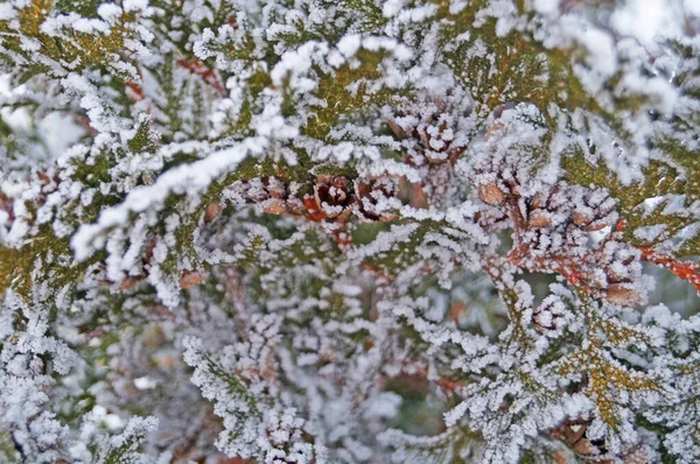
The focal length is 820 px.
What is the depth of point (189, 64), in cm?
19.3
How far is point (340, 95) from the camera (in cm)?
16.4
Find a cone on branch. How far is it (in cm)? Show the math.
Pixel: (373, 198)
Edges: (365, 220), (382, 177)
Span in pixels = √((382 - 365)² + (220 - 177)²) = 46 px
True span ≈ 1.0 cm
Distance from the camera = focal length · true span / span in pixels = 820 · 1.0 / 46 = 17.8 cm
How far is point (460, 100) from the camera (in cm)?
18.2
